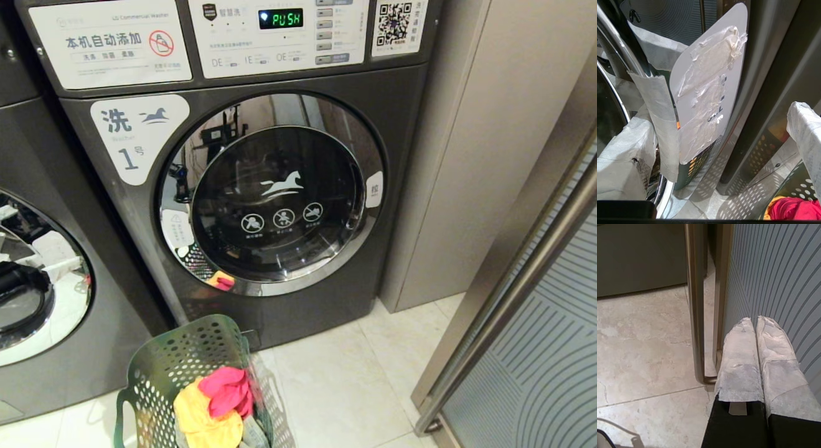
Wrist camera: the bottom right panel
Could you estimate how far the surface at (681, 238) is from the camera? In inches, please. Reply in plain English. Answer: Close to 32.4 inches.
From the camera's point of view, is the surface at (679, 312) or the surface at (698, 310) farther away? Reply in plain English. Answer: My answer is the surface at (679, 312).
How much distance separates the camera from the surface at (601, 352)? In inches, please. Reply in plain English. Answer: 33.9 inches from the camera.
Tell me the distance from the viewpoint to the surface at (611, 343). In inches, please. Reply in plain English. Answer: 34.6 inches or so.
